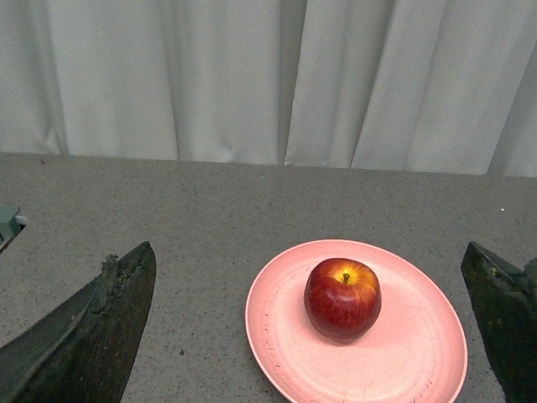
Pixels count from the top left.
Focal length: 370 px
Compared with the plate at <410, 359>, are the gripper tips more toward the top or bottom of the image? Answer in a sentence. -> The gripper tips are nearer the top of the image than the plate at <410, 359>.
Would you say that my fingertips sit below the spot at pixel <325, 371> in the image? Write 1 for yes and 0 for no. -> 0.
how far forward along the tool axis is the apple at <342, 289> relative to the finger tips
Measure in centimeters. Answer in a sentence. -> The forward distance from the fingertips along the approach axis to the apple at <342, 289> is 17.9 cm.
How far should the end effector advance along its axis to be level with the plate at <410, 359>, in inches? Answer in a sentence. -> Projected onto the approach axis, the distance from the fingertips to the plate at <410, 359> comes to 6.2 in.
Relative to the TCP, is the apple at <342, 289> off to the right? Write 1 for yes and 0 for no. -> 1
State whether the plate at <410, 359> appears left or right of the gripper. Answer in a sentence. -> Compared with the jaws, the plate at <410, 359> is off to the right.
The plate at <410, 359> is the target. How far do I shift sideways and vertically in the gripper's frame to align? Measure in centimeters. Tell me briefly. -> You'd move 13.3 cm right and 27.4 cm down.
